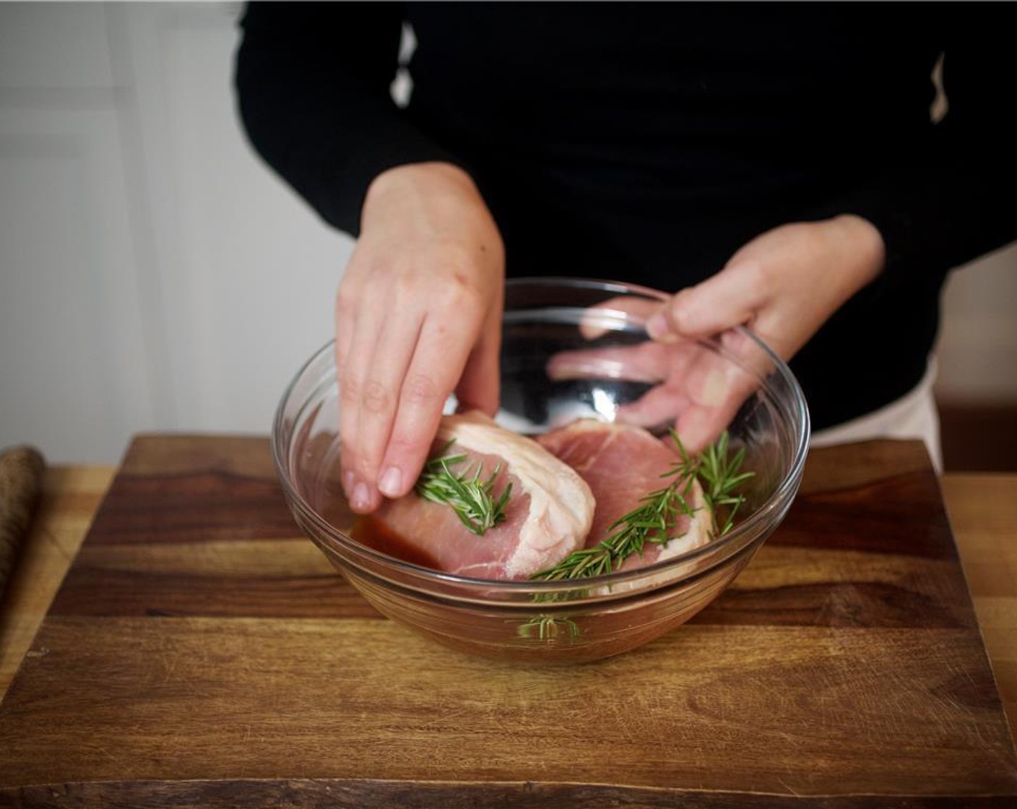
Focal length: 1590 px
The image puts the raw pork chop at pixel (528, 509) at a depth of 74.1 cm.
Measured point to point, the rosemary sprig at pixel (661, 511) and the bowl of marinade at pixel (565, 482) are 4.8 cm apart.
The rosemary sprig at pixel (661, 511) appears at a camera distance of 75.5 cm.
